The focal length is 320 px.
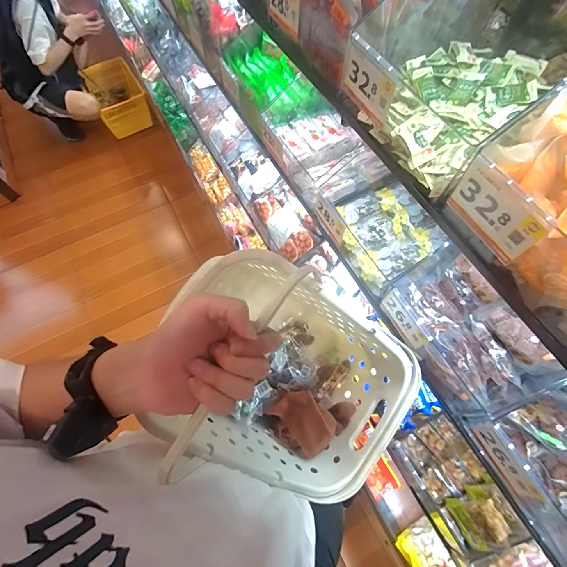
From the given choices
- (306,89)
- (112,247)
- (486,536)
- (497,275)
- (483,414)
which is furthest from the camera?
(112,247)

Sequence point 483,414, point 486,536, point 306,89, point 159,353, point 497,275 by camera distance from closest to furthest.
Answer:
point 159,353
point 497,275
point 483,414
point 486,536
point 306,89

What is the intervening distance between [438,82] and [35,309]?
223.2 centimetres

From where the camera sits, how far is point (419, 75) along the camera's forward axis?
17.53 inches

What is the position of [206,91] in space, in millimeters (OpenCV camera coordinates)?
(-271, -675, 1125)

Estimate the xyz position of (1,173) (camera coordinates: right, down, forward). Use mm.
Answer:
(-1848, -719, 2088)

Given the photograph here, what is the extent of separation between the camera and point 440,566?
718mm

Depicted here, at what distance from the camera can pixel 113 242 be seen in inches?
72.71

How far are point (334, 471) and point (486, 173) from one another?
449 mm

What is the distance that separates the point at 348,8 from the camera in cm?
40.8

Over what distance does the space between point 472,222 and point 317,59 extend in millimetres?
346

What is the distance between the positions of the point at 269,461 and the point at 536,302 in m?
0.378

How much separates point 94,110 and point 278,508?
2497 millimetres

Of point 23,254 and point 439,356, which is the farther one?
point 23,254

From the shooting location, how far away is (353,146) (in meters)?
0.697

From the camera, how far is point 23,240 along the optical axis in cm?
201.6

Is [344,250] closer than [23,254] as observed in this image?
Yes

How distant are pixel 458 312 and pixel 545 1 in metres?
0.496

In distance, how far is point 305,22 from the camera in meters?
0.472

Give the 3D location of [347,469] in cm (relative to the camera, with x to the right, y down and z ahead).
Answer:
(9.6, 28.2, 48.1)

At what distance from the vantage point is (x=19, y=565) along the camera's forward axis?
162mm

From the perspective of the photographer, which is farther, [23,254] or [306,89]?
[23,254]

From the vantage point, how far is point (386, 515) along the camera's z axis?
0.949 metres
